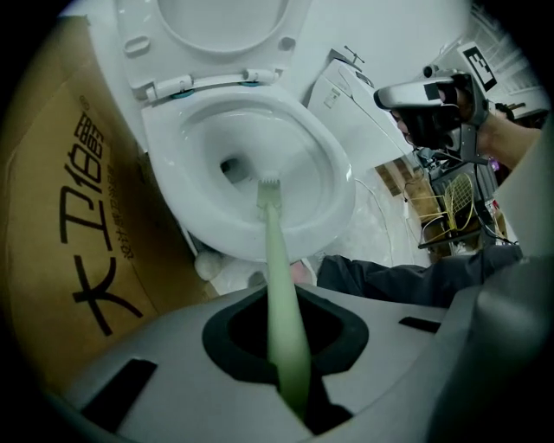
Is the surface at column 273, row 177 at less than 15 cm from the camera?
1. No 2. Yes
1

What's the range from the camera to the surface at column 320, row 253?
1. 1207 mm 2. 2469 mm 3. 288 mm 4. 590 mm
4

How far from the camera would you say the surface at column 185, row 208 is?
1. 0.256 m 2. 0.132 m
2

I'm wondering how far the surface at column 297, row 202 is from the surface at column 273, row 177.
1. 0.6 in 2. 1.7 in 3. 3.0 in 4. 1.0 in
3

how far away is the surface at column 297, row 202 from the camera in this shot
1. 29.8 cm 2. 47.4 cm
1

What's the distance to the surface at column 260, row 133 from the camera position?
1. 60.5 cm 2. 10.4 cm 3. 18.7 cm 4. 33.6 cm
4

